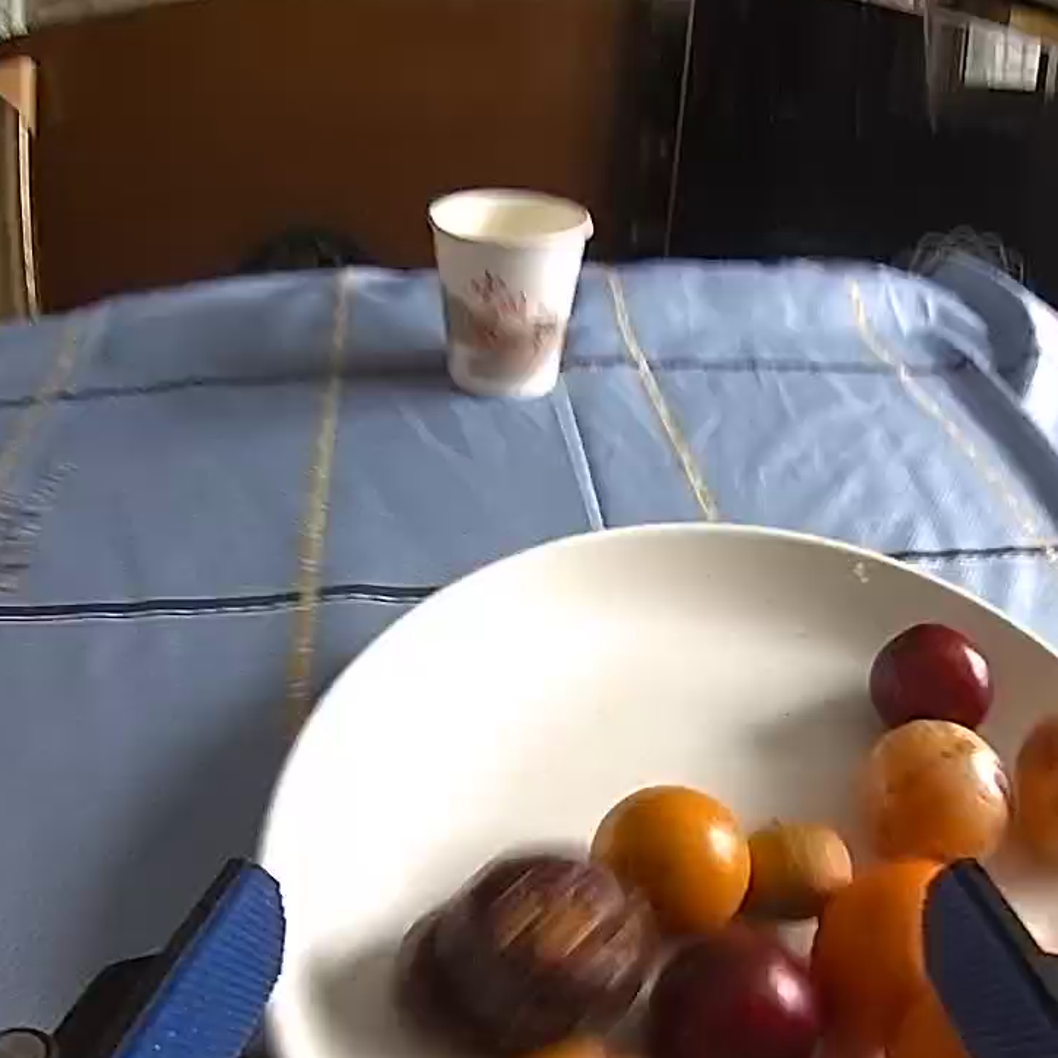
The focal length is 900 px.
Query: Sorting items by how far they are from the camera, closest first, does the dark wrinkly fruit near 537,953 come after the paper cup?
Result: no
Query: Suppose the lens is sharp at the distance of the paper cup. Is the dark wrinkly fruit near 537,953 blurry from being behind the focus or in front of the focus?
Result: in front of the focus
